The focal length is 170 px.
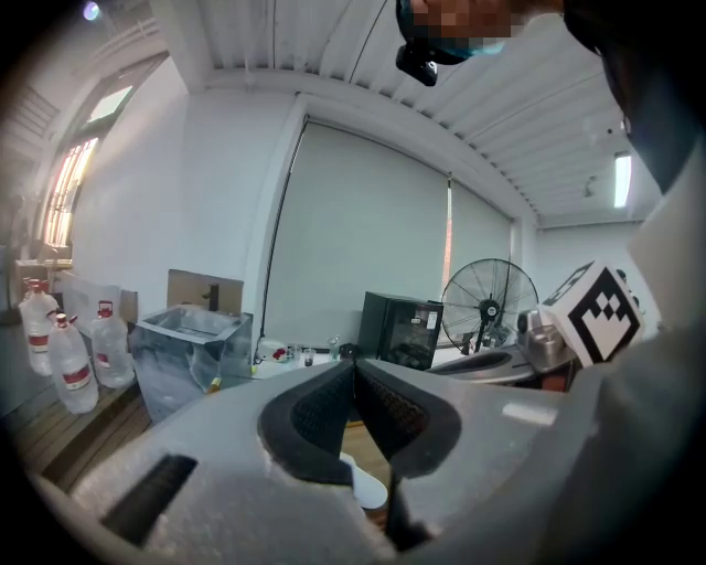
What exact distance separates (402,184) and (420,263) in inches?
33.49

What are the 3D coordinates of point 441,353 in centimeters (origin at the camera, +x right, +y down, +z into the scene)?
(107.6, 91.9, 178.6)

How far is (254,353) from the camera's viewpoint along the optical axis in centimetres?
106.2

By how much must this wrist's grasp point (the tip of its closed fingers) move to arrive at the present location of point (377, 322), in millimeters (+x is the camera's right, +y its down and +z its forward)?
(137, 211, 852)

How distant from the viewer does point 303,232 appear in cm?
131.9

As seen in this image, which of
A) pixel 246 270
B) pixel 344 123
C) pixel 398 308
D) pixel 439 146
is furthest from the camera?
pixel 439 146

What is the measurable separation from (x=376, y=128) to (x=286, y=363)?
2.331 metres

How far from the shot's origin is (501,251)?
2.206m

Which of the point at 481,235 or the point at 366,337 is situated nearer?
the point at 366,337

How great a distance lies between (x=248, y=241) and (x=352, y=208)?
902 mm

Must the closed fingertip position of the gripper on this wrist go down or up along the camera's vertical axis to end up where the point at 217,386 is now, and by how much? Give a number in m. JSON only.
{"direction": "down", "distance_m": 0.239}

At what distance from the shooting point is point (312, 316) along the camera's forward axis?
136.7cm

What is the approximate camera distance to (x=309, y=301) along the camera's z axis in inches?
53.28

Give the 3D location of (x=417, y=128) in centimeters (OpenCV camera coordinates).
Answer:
(68.5, -160.0, 135.3)

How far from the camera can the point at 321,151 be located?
132.8 cm

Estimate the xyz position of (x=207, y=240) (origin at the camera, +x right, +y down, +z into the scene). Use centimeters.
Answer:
(-100.4, -26.5, 92.1)

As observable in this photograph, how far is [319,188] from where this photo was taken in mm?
1339

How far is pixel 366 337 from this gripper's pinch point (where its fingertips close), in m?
1.054

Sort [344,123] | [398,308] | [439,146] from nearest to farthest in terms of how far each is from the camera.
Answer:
[398,308] → [344,123] → [439,146]

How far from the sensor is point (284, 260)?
4.209 feet

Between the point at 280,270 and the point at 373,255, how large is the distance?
81.4 cm

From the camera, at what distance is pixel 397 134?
4.518ft

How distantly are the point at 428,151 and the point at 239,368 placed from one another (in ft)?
8.386

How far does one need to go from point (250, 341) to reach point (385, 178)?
1.843m

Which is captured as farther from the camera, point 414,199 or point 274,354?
point 414,199

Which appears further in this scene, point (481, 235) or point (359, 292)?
point (481, 235)

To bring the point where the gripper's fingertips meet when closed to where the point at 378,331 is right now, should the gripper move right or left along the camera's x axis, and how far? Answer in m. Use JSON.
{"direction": "right", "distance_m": 0.139}
